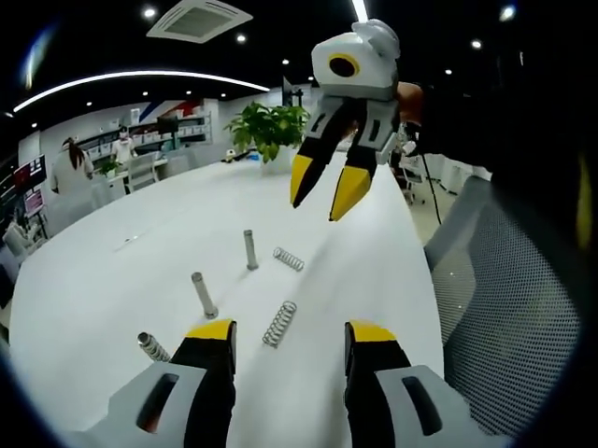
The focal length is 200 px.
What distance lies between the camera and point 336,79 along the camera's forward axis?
5.56 inches

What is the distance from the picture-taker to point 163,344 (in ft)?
0.487

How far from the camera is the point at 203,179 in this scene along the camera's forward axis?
0.833 meters

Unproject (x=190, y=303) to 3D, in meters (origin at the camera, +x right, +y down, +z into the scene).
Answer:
(-0.129, 0.088, 0.207)

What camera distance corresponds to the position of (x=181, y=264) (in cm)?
27.4

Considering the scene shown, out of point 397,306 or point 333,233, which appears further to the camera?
point 333,233

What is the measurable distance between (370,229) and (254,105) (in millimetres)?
737

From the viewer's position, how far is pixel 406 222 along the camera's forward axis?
40.2 centimetres

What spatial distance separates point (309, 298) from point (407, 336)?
12.3 centimetres

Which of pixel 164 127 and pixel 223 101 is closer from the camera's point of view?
pixel 164 127

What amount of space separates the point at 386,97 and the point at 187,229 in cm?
42.1

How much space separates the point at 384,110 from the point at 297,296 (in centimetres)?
22.1

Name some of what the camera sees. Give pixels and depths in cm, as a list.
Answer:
- loose spring (280,322): 18.8 cm

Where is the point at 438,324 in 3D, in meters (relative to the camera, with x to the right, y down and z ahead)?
(0.167, 0.107, 0.166)

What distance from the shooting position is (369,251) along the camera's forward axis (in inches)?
12.05

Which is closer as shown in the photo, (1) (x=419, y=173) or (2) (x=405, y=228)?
(2) (x=405, y=228)

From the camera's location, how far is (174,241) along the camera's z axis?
338 mm

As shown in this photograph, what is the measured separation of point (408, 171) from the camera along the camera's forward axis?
8.672ft
